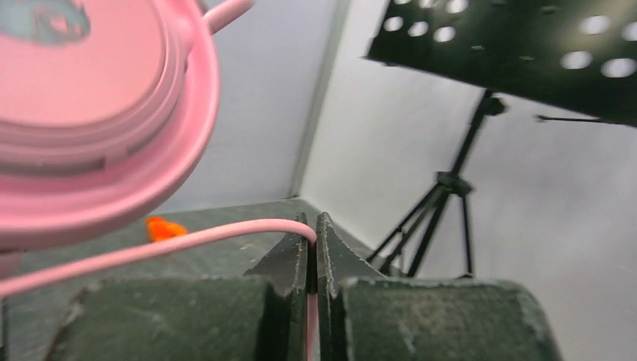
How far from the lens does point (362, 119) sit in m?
0.905

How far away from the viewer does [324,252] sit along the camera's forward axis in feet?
0.311

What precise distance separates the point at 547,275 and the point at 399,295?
73.3 cm

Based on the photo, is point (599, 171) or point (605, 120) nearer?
point (605, 120)

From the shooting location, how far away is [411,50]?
1.632 ft

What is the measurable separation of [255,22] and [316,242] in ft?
2.659

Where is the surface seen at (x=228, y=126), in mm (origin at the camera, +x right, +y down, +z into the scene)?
(-234, -146, 861)

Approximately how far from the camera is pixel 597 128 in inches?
21.63

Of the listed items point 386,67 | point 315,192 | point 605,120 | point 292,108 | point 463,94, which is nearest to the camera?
point 605,120

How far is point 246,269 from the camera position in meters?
0.647

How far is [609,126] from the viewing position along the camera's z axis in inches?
21.24

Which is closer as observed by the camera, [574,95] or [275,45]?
[574,95]

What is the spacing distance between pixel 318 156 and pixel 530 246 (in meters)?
0.613

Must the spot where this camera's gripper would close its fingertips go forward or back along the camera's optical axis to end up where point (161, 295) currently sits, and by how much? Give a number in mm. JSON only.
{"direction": "back", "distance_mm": 117}

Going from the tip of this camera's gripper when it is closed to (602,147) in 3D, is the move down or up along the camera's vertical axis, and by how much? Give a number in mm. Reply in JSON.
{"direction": "up", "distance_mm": 74}

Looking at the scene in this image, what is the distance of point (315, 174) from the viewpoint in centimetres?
104.3

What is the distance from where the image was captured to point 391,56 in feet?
1.663

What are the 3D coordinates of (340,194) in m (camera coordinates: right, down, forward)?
(0.071, 0.038, 0.971)

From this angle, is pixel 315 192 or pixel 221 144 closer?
pixel 221 144

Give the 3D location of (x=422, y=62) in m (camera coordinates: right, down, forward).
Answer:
(0.159, -0.180, 0.487)

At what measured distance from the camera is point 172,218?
0.747 meters

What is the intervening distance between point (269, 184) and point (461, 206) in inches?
25.14

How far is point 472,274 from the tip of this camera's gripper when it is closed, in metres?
0.516

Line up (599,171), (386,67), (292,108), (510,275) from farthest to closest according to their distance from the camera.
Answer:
(292,108) > (386,67) > (510,275) > (599,171)

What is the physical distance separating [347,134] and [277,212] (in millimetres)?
302

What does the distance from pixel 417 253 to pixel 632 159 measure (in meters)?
0.375

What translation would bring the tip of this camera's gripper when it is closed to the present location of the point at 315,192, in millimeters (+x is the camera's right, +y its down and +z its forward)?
(-4, 17, 900)
